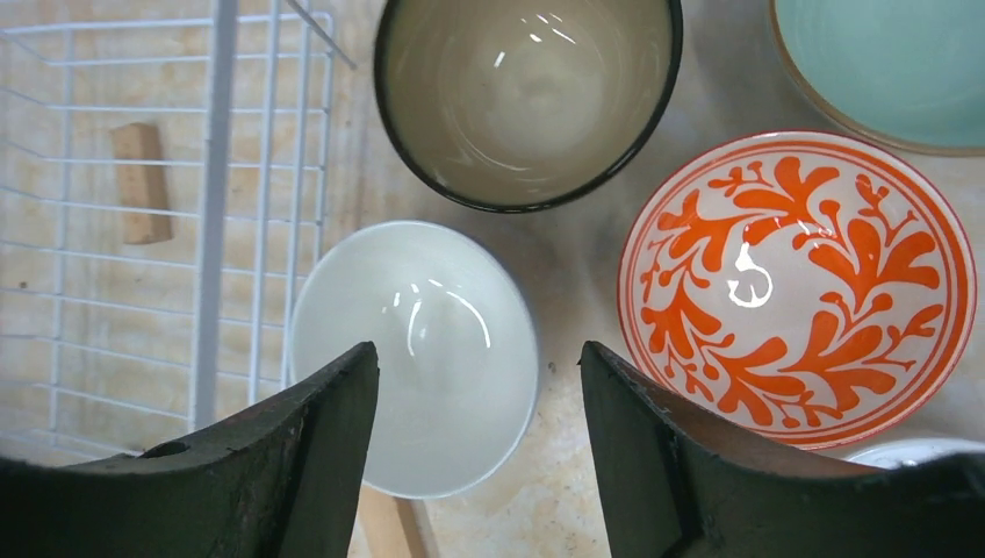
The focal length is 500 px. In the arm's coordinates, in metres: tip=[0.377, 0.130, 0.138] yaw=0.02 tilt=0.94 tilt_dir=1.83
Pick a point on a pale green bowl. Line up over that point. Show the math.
Pale green bowl: at (884, 57)
Going straight down, the gripper lands at: (552, 330)
Error right in the picture ≈ 0.139 m
Error up in the picture ≈ 0.114 m
Picture right, in the arm's axes = (cos(yaw), sin(yaw)) = (cos(0.02), sin(0.02)) = (1.000, 0.020)
Picture up, in the arm's axes = (-sin(yaw), cos(yaw)) = (-0.020, 1.000)
Move = error right × picture right + error up × picture up = 0.139 × (1.000, 0.020) + 0.114 × (-0.020, 1.000) = (0.137, 0.117) m
Target = tip + move = (0.377, 0.130) + (0.137, 0.117) = (0.514, 0.247) m
Length of the move = √(0.137² + 0.117²) = 0.180 m
Already lined up (within 0.02 m)? 0.180 ≥ 0.02, so no
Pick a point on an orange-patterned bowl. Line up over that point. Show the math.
Orange-patterned bowl: at (798, 266)
Going straight down, the gripper lands at: (552, 330)
Error right in the picture ≈ 0.110 m
Error up in the picture ≈ 0.031 m
Picture right, in the arm's axes = (cos(yaw), sin(yaw)) = (cos(0.02), sin(0.02)) = (1.000, 0.020)
Picture up, in the arm's axes = (-sin(yaw), cos(yaw)) = (-0.020, 1.000)
Move = error right × picture right + error up × picture up = 0.110 × (1.000, 0.020) + 0.031 × (-0.020, 1.000) = (0.109, 0.033) m
Target = tip + move = (0.377, 0.130) + (0.109, 0.033) = (0.486, 0.163) m
Length of the move = √(0.109² + 0.033²) = 0.114 m
Already lined up (within 0.02 m)? 0.114 ≥ 0.02, so no
